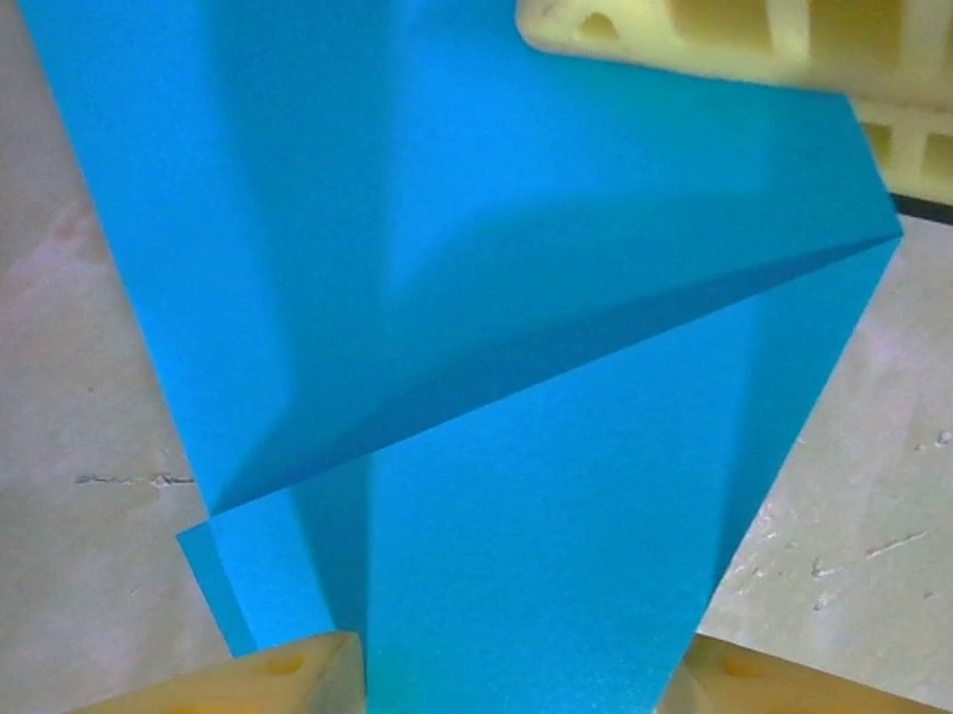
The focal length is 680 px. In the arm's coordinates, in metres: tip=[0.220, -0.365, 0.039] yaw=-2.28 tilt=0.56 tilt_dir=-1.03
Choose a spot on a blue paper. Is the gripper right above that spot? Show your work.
Blue paper: at (499, 311)
Where the gripper would land: (510, 625)
Error right in the picture: about -0.005 m
Error up in the picture: about 0.042 m
Picture right, in the arm's axes = (cos(yaw), sin(yaw)) = (cos(-2.28), sin(-2.28)) = (-0.651, -0.759)
Picture up, in the arm's axes = (-sin(yaw), cos(yaw)) = (0.759, -0.651)
Move = error right * picture right + error up * picture up = -0.005 * (-0.651, -0.759) + 0.042 * (0.759, -0.651) = (0.035, -0.024) m
Target = tip + move = (0.220, -0.365) + (0.035, -0.024) = (0.255, -0.389) m
Distance to move = sqrt(0.035^2 + (-0.024)^2) = 0.042 m
Lined up (within 0.02 m)? 0.042 >= 0.02, so no
